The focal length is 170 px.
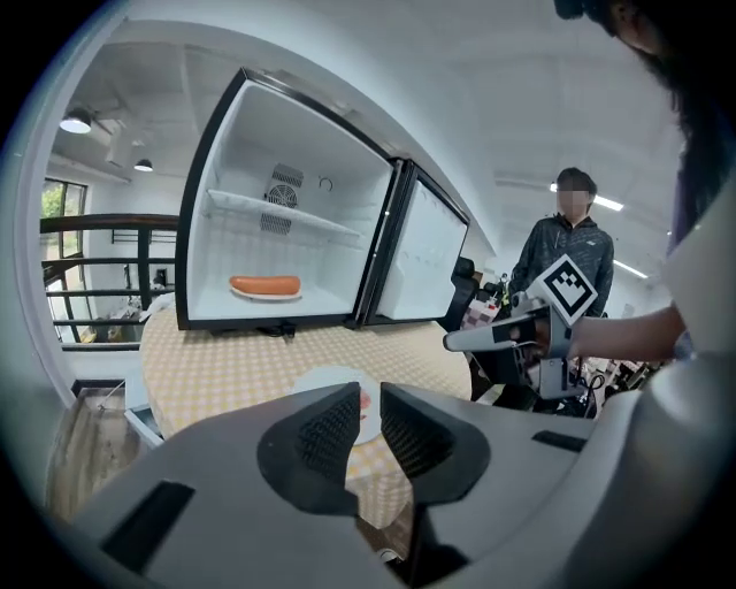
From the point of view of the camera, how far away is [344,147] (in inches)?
13.18

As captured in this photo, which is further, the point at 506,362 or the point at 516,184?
the point at 516,184

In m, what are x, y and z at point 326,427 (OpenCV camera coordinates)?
(-0.021, 0.064, 0.072)

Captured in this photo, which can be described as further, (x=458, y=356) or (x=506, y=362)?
(x=458, y=356)

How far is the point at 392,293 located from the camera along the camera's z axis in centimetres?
45.4

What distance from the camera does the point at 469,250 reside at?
4.676 metres

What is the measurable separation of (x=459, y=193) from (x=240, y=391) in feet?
9.740

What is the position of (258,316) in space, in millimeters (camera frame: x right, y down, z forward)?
(-225, 42, 314)

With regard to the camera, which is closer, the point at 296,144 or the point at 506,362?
the point at 506,362

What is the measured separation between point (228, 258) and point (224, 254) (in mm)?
13

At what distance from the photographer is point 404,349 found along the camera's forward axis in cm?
46.6

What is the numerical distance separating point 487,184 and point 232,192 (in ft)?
13.439

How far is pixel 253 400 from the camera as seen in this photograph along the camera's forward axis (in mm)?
201

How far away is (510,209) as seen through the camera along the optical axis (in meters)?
3.460

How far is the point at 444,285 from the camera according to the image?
0.653 m

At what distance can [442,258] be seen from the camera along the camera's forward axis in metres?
0.601

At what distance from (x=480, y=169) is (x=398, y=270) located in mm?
3491

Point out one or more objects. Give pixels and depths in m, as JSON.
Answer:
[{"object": "shrimp plate", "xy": [330, 379], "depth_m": 0.287}]
